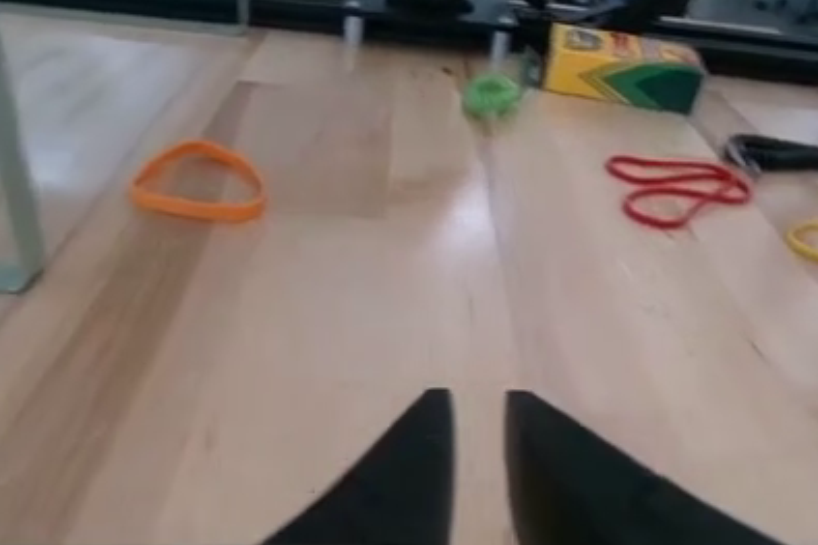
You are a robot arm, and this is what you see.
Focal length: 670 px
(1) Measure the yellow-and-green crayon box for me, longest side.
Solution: I'd guess 9.5 cm.
